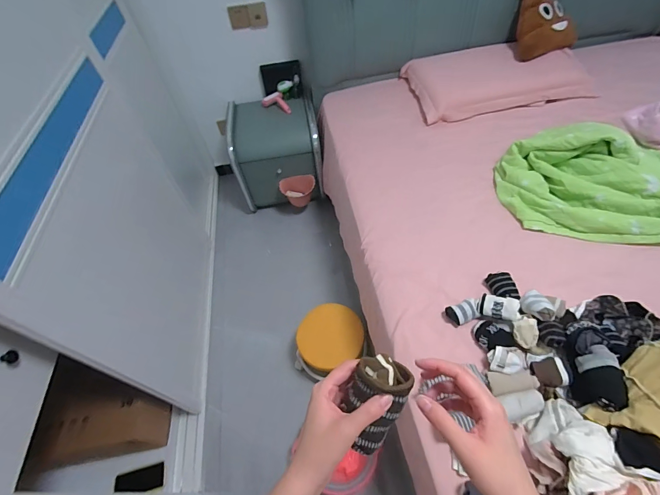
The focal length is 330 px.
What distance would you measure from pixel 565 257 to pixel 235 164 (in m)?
1.40

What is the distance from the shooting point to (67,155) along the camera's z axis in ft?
2.75

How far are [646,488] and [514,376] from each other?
0.25 m

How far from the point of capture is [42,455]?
101.6cm

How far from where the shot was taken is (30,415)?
0.70m

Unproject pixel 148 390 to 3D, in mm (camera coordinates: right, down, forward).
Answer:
(-652, 514, 1180)

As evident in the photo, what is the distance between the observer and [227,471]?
4.012ft

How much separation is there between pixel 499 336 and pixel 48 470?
4.459 ft

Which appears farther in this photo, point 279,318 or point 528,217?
point 279,318

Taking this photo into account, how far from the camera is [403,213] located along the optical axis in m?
1.14

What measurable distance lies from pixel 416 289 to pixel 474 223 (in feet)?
1.07

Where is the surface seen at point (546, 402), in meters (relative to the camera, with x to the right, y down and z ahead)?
(0.459, 0.328, 0.693)

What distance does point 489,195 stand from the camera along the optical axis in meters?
1.13

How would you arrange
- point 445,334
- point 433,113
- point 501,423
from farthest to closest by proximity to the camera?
point 433,113
point 445,334
point 501,423

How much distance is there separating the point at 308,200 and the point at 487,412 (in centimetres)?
159.8

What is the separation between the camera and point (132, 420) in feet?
3.68

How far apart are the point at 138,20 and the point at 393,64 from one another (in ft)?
3.62

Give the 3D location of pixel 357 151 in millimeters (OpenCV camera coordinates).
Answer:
(114, -397, 1348)

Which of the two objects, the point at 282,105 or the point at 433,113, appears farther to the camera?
the point at 282,105

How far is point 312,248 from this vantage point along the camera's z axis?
1.82 metres

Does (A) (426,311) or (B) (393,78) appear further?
(B) (393,78)

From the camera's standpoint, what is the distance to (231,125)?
1.64 m

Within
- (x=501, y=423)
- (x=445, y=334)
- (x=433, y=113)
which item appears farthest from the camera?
(x=433, y=113)
